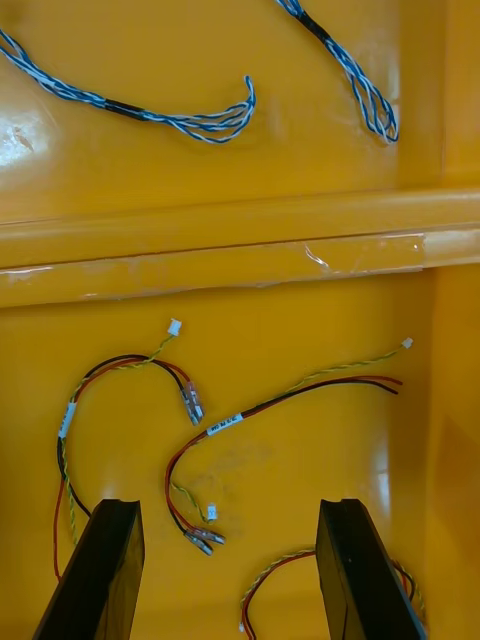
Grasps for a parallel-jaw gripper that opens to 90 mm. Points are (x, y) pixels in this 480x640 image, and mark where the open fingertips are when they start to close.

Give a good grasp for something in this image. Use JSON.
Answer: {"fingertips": [[178, 420], [216, 393]]}

